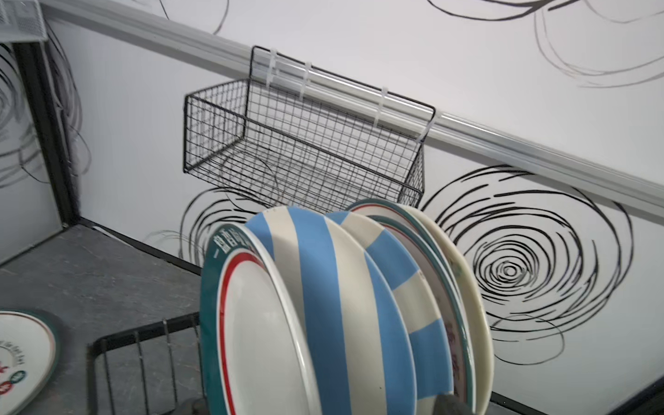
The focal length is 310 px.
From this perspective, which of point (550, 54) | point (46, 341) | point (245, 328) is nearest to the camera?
point (245, 328)

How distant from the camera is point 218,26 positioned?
1.578 ft

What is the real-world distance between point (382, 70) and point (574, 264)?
0.402m

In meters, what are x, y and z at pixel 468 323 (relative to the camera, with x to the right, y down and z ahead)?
(0.084, 0.067, 0.190)

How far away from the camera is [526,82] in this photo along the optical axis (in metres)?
0.407

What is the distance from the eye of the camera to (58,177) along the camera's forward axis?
2.127ft

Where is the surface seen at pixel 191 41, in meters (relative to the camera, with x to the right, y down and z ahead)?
(-0.204, -0.222, 0.463)

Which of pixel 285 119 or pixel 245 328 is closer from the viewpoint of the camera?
pixel 245 328

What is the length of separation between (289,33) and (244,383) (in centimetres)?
42.0

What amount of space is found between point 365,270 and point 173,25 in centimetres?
47.3

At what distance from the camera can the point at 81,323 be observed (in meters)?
0.494

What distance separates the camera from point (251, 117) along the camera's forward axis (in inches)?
19.33

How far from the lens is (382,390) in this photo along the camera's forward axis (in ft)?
0.550

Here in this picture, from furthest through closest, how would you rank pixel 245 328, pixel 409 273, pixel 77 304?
pixel 77 304
pixel 245 328
pixel 409 273

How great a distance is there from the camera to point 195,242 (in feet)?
2.223

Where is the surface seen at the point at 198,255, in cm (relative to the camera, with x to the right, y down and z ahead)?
(-30.4, 10.3, 68.9)

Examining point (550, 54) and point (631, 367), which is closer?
point (550, 54)

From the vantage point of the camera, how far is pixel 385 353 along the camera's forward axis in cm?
16.8

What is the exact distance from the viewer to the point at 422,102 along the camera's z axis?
44.3 centimetres

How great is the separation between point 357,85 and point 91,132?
0.569 meters

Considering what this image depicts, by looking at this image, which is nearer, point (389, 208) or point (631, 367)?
point (389, 208)

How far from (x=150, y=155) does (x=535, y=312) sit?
2.510 ft

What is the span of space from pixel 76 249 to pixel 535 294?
0.873 m
